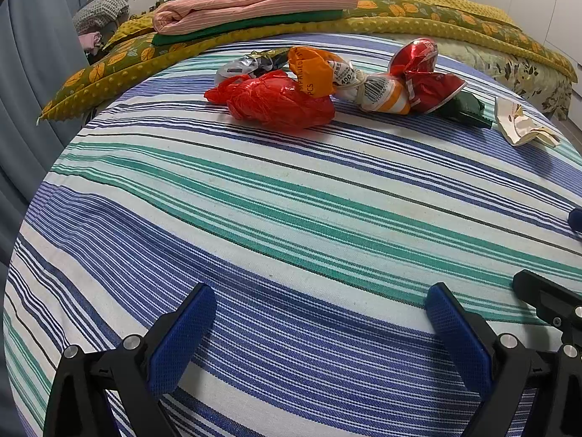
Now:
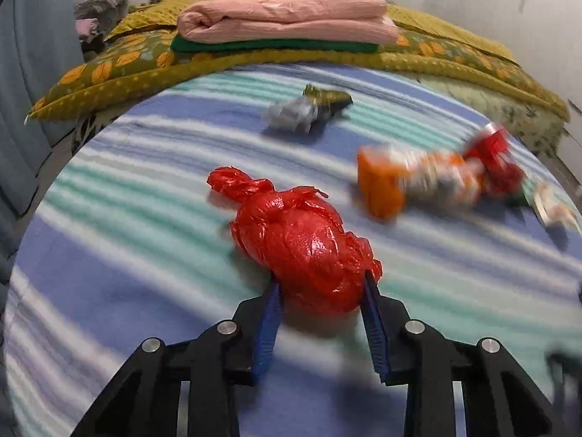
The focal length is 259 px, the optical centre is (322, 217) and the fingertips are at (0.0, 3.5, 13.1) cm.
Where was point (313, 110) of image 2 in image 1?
[254, 62]
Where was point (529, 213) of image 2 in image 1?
[493, 134]
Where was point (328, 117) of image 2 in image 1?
[271, 68]
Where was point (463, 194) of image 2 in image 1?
[391, 101]
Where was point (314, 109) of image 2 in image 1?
[255, 61]
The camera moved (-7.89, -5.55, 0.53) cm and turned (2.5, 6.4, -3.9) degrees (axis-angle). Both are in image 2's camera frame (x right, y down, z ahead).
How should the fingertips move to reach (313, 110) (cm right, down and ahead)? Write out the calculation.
Same point in image 1: (254, 62)
Lens distortion: too large to triangulate
Depth by eye ≈ 20.3 cm
Right of the camera ≈ -0.7 cm
Down from the camera ≈ -8.9 cm
From the fingertips = (right, down, depth) - fingertips = (-0.7, -8.9, 20.3) - (0.0, 3.5, 13.1) = (-0.7, -12.4, 7.2) cm
Between the fingers? no
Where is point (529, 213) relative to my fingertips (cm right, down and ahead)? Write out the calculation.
Same point in image 1: (493, 134)
Lens distortion: too large to triangulate
Depth by eye ≈ 21.6 cm
Right of the camera ≈ 22.6 cm
Down from the camera ≈ -0.4 cm
From the fingertips = (right, down, depth) - fingertips = (22.6, -0.4, 21.6) - (0.0, 3.5, 13.1) = (22.6, -3.9, 8.5) cm
Between the fingers? no
